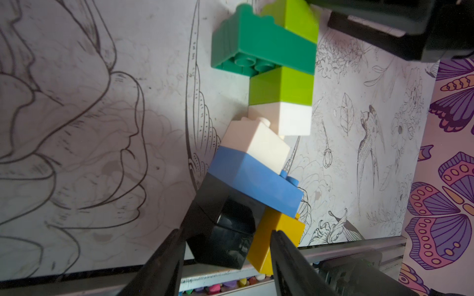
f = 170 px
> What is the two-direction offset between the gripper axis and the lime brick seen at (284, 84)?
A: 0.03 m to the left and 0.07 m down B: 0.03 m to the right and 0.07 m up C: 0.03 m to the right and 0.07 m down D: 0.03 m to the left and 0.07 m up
B
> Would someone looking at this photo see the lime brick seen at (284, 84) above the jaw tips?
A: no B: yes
B
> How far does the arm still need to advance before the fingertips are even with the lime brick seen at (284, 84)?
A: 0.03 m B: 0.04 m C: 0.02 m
B
